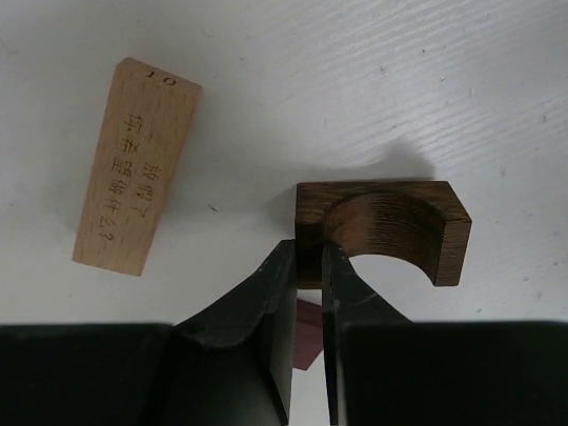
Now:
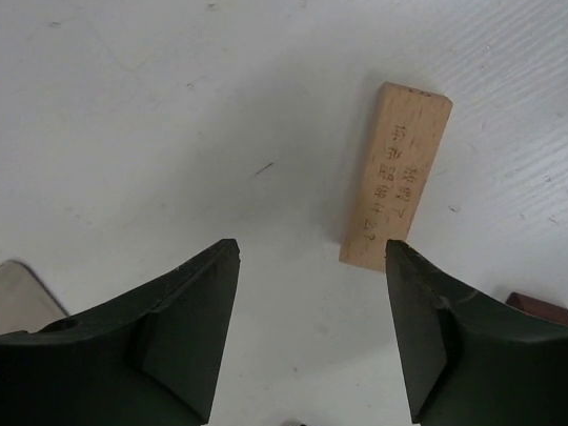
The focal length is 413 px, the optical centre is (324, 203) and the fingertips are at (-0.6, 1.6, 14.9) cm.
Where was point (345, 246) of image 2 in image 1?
[78, 243]
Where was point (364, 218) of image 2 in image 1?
[98, 214]
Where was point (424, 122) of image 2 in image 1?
[164, 115]
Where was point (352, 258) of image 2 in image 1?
[87, 257]
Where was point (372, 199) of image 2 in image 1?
[107, 194]
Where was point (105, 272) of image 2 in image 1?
out of view
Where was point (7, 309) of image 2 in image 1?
out of view
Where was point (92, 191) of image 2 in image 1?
out of view
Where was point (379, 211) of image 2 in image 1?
[116, 209]
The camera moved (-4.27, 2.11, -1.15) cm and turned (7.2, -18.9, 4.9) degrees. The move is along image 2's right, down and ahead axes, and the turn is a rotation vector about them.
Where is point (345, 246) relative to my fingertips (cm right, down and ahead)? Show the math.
Match in image 1: (78, 243)
Lens distortion: small
Corrected for the turn = (78, 243) rotated by (-7.2, 18.9, -4.9) degrees = (240, 302)
Parallax in x = 240 - 345 = -105 px
Pixels from centre = 240 - 324 = -84 px
Depth = (focal length * move right - pixels from centre * move ahead) / parallax = (413 * (-4.27) - (-84) * (-1.15)) / (-105) = (-1763.51 - 96.6) / (-105) = -1860.11 / (-105) = 17.7 cm
Right of the camera = (x - centre x) * depth / focal length = (345 - 324) * 17.7 / 413 = 0.9 cm
Down from the camera = (y - centre y) * depth / focal length = (246 - 203) * 17.7 / 413 = 1.8 cm
From the fingertips = (right, down, depth) - fingertips = (0.9, 1.8, 17.7) - (-0.6, 1.6, 14.9) = (1.5, 0.2, 2.8) cm
Between the fingers? no
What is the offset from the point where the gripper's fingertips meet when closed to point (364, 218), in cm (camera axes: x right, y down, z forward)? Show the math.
Match in image 1: (98, 214)
Lens distortion: small
Corrected for the turn = (98, 214) rotated by (-7.2, 18.9, -4.9) degrees = (255, 275)
Parallax in x = 255 - 364 = -109 px
Pixels from centre = 255 - 324 = -69 px
Depth = (focal length * move right - pixels from centre * move ahead) / parallax = (413 * (-4.27) - (-69) * (-1.15)) / (-109) = (-1763.51 - 79.35) / (-109) = -1842.86 / (-109) = 16.9 cm
Right of the camera = (x - centre x) * depth / focal length = (364 - 324) * 16.9 / 413 = 1.6 cm
Down from the camera = (y - centre y) * depth / focal length = (218 - 203) * 16.9 / 413 = 0.6 cm
From the fingertips = (right, down, depth) - fingertips = (1.6, 0.6, 16.9) - (-0.6, 1.6, 14.9) = (2.2, -1.0, 2.0) cm
Between the fingers? no
